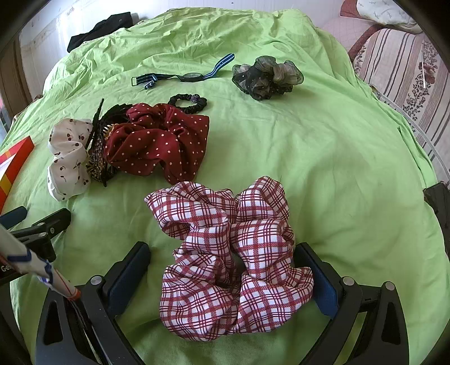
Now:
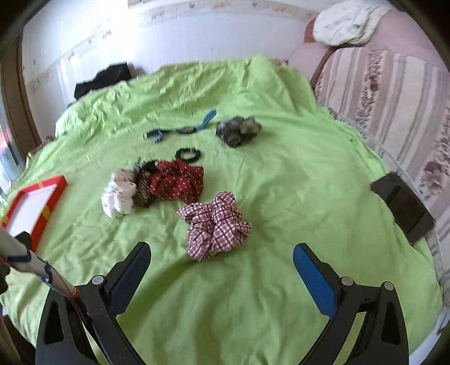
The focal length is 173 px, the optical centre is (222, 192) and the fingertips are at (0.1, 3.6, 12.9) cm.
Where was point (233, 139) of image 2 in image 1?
[259, 87]
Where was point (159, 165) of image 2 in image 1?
[129, 109]
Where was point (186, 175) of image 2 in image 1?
[175, 130]
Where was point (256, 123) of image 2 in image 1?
[296, 71]
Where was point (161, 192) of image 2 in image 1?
[121, 160]
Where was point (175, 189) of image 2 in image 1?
[150, 154]
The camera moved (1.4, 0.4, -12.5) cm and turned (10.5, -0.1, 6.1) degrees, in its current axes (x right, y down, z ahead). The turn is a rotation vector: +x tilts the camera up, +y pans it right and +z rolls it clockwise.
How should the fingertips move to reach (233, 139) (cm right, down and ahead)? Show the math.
In image 1: (259, 87)
Lens distortion: too large to triangulate
Estimated depth ≈ 33.5 cm
Right of the camera ≈ 2.2 cm
Down from the camera ≈ -10.7 cm
Offset = (right, down, depth) − fingertips = (2.2, -10.7, 33.5) − (0.1, 3.6, 12.9) = (2.1, -14.3, 20.6) cm
Between the fingers? no
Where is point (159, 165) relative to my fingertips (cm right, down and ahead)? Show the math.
In image 1: (129, 109)
Lens distortion: too large to triangulate
Estimated depth ≈ 26.1 cm
Right of the camera ≈ -10.1 cm
Down from the camera ≈ -4.4 cm
Offset = (right, down, depth) − fingertips = (-10.1, -4.4, 26.1) − (0.1, 3.6, 12.9) = (-10.2, -8.0, 13.2) cm
Between the fingers? no
